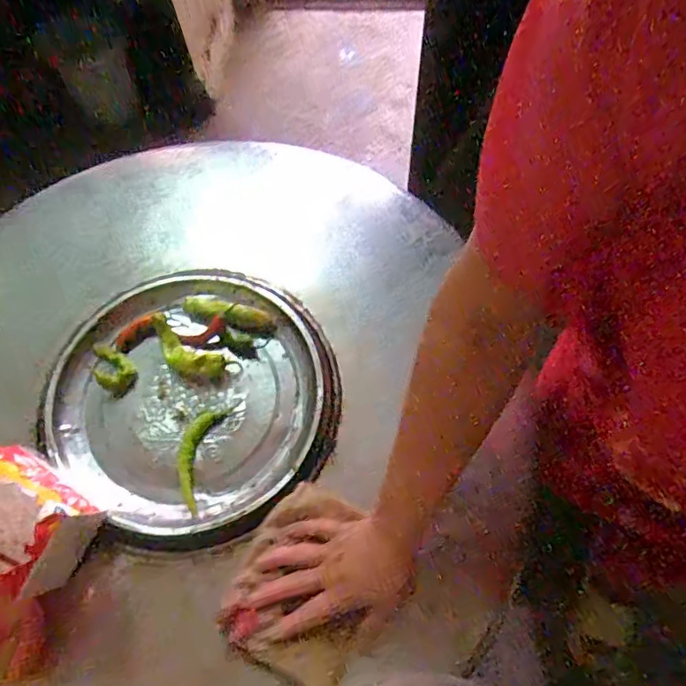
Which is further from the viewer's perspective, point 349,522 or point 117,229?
point 117,229

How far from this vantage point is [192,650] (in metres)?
0.50

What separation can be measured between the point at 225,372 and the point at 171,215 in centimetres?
26.2

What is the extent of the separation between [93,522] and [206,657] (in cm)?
16.4

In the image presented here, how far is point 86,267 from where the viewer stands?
71.3 cm

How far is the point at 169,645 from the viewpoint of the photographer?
0.50m

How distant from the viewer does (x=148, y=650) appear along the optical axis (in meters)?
0.50

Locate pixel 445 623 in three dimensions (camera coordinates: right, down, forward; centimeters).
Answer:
(8.6, 23.6, 45.8)

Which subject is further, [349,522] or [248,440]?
[248,440]

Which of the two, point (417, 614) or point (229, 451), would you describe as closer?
point (417, 614)

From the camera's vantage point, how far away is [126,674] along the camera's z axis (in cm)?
48.8

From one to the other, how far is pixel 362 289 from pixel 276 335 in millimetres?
132

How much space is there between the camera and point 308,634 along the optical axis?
49.0cm

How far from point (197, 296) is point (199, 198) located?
177 mm

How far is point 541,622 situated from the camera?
420 millimetres

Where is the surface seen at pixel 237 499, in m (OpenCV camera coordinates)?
(-0.108, 0.161, 0.557)

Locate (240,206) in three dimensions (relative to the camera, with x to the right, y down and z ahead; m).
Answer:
(-0.154, -0.204, 0.811)

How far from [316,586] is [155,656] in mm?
158

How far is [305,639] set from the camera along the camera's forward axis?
48.9cm

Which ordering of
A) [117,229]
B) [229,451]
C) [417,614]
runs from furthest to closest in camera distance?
1. [117,229]
2. [229,451]
3. [417,614]

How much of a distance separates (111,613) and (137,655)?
0.04 metres

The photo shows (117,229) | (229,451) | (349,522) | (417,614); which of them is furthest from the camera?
(117,229)

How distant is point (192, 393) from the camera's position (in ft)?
2.02
